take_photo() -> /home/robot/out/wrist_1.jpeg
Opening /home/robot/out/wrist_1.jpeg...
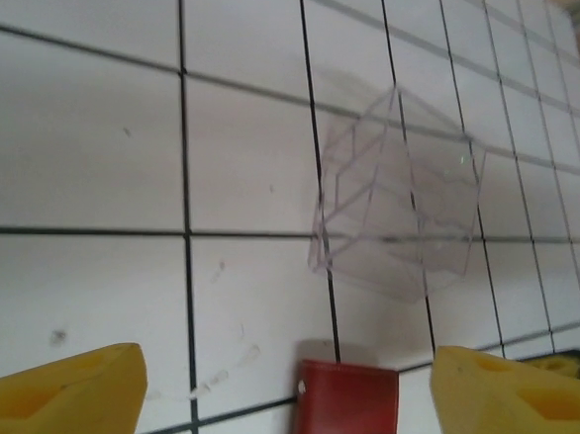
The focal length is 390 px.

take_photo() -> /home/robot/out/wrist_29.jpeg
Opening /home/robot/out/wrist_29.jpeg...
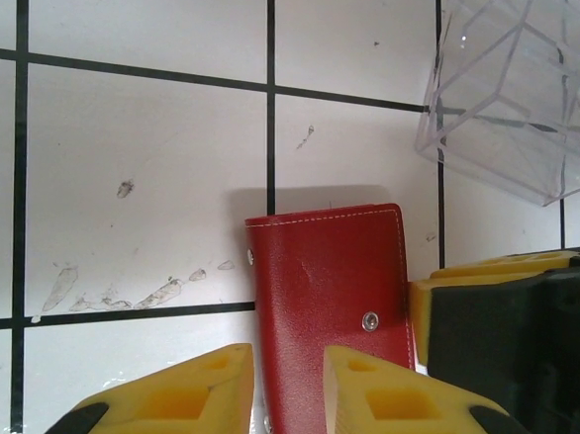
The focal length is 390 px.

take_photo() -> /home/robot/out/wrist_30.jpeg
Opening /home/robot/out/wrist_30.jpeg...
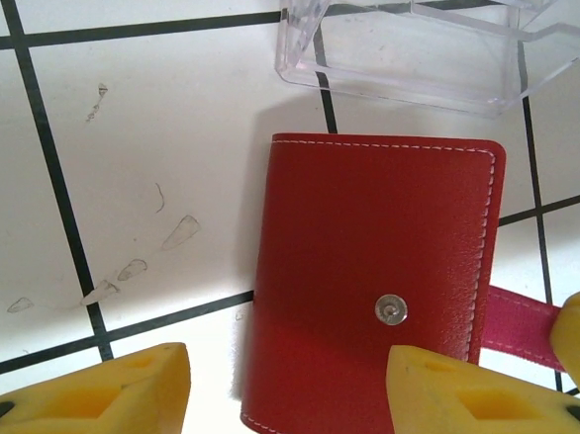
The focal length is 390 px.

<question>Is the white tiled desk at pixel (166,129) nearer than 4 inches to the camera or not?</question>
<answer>No</answer>
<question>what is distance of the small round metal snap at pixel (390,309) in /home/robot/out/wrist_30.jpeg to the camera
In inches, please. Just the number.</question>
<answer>4.5</answer>
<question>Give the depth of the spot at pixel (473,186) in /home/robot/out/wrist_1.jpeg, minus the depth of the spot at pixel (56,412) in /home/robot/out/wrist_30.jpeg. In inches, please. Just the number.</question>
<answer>13.0</answer>
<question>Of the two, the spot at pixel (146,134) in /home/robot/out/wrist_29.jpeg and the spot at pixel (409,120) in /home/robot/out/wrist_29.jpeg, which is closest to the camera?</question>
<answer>spot at pixel (146,134) in /home/robot/out/wrist_29.jpeg</answer>
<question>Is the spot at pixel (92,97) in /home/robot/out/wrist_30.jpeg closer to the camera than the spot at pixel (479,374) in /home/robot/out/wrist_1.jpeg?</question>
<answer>No</answer>
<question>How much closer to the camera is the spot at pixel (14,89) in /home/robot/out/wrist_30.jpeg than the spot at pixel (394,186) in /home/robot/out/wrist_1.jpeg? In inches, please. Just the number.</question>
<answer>8.1</answer>
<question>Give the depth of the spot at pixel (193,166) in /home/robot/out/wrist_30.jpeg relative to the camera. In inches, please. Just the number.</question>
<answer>5.5</answer>
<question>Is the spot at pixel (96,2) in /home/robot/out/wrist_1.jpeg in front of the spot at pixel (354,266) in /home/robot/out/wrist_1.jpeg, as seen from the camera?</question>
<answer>Yes</answer>
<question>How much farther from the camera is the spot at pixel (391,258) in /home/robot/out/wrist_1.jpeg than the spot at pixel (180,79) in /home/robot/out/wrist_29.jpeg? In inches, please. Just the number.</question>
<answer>5.4</answer>
